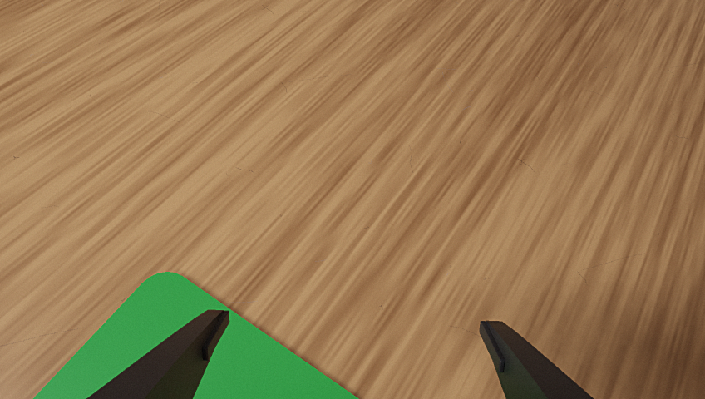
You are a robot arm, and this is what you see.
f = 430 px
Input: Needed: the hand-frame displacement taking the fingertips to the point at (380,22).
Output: Right 0.018 metres / up 0.125 metres / forward 0.301 metres.
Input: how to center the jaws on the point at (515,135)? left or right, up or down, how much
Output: Right 0.124 metres / up 0.032 metres.
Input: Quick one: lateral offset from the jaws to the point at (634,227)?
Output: Right 0.201 metres.
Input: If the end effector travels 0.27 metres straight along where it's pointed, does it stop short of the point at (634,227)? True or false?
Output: False.
